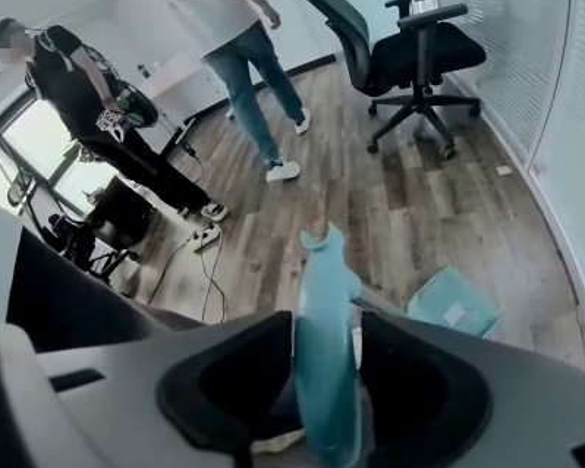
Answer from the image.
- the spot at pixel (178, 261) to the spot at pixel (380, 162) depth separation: 40 cm
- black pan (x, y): No black pan in this image
